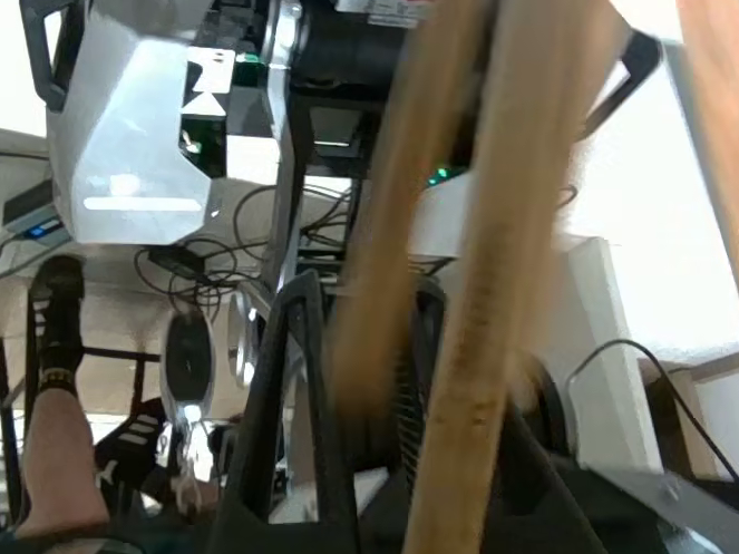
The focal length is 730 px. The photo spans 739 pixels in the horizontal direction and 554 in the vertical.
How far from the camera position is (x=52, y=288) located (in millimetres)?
1382

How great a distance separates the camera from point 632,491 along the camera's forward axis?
42.7cm

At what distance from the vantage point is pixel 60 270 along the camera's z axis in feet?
4.509

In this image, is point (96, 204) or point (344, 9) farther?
point (96, 204)

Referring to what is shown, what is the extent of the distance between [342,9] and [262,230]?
80.2 centimetres

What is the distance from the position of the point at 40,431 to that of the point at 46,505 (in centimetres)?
16.4

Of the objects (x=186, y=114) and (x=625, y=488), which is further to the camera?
(x=186, y=114)

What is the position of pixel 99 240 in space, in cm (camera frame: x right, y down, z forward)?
(-32.2, -4.4, 83.6)

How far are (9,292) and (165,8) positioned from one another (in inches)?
44.61

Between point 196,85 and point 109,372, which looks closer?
point 196,85

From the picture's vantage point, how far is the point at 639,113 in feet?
3.961

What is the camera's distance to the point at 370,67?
690mm

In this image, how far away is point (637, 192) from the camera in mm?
1424

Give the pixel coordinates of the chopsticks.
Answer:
(467, 386)

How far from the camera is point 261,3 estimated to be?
0.630 meters

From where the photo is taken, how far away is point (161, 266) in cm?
142.3

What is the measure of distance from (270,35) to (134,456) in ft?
4.074

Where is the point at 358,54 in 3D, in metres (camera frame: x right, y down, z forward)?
(-0.014, -0.202, 0.677)
